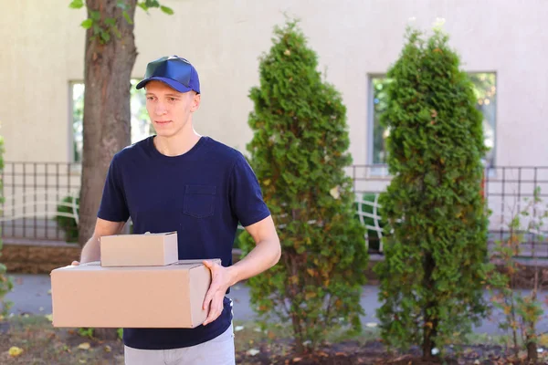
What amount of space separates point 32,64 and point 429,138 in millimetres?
9283

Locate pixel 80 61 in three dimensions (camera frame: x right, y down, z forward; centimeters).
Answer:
(-338, -212, 1212)

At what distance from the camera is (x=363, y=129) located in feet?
35.9

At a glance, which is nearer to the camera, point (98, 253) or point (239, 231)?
point (98, 253)

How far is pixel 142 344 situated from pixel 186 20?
32.2ft

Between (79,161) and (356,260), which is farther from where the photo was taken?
(79,161)

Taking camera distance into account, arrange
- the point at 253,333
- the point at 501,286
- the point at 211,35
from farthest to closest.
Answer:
1. the point at 211,35
2. the point at 253,333
3. the point at 501,286

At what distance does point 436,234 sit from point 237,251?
4256 mm

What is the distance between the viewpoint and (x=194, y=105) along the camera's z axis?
100.0 inches

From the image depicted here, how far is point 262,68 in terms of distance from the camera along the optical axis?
5.43 m

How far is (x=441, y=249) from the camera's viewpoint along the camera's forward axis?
502cm

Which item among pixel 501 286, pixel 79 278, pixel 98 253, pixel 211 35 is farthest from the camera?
pixel 211 35

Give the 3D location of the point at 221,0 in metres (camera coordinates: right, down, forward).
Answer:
(-0.87, -3.02, 11.49)

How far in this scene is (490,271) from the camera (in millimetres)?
5109

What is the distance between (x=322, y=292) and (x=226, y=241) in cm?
287

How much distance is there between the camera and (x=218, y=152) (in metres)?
2.49

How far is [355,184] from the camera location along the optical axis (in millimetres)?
10812

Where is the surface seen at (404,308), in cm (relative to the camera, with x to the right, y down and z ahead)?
(96, 93, 510)

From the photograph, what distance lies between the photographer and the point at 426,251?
202 inches

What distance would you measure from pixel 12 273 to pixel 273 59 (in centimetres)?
570

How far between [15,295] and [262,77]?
4.44 m

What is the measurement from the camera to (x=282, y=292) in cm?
525
